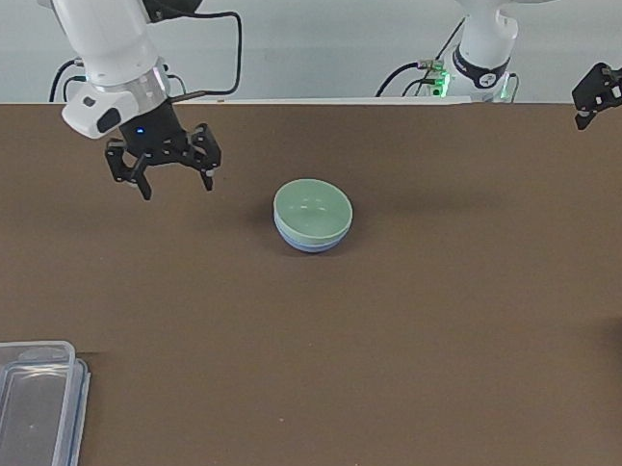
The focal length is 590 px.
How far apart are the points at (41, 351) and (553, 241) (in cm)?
87.9
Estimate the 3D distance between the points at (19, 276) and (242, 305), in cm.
38.0
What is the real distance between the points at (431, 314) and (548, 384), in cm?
20.1
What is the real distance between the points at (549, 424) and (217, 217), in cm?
63.6
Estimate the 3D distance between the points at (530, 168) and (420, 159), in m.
0.212
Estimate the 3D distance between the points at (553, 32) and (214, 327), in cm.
154.4
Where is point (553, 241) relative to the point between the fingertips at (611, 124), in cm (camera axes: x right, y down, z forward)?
4.1, 16.4, 27.6
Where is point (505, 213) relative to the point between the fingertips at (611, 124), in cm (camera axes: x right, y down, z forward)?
-3.2, 11.4, 31.4
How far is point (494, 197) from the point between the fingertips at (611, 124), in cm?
34.6
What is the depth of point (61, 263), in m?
1.013
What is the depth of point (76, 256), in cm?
101.8
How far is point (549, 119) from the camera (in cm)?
123.4
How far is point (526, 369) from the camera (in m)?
0.920
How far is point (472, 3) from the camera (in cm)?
115.7
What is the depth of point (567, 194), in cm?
111.5
